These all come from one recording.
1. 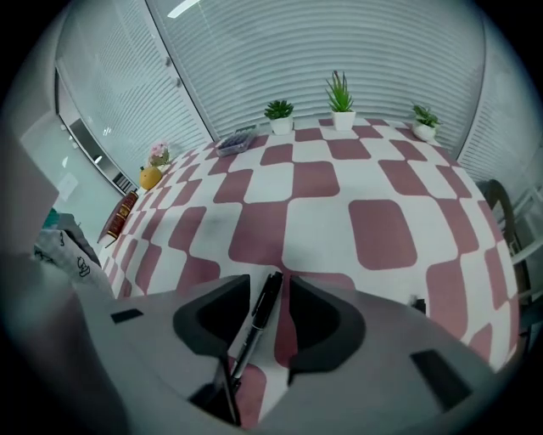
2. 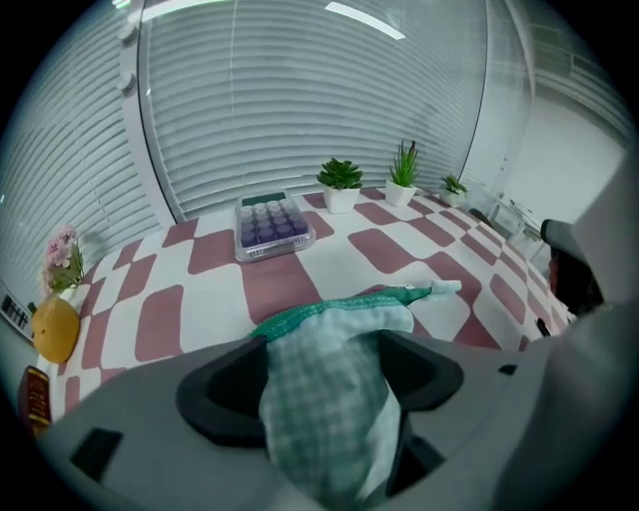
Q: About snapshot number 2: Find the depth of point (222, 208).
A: around 275 millimetres
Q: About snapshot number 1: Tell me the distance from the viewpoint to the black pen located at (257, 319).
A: around 95 millimetres
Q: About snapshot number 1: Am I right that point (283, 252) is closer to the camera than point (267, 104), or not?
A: yes
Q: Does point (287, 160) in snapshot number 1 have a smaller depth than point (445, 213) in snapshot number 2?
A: yes
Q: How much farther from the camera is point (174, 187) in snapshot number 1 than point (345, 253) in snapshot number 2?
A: 123 millimetres
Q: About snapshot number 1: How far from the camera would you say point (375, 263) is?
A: around 93 millimetres
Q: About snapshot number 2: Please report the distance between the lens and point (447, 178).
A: around 316 millimetres
